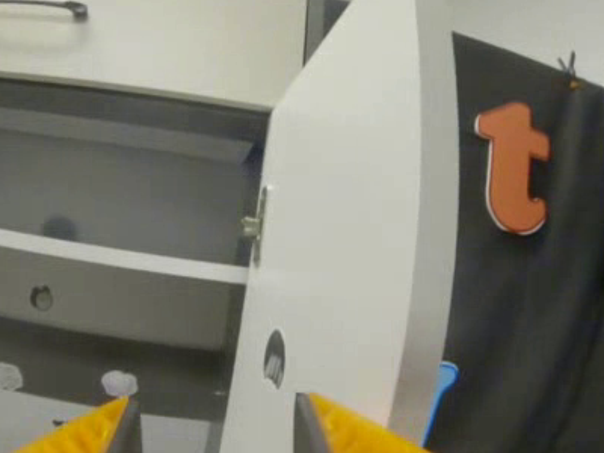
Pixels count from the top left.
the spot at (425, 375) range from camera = 13.8 cm
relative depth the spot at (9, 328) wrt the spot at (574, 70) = -43.7 cm
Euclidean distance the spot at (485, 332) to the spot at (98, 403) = 64.7 cm
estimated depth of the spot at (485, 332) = 81.2 cm
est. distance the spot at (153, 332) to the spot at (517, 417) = 69.1 cm
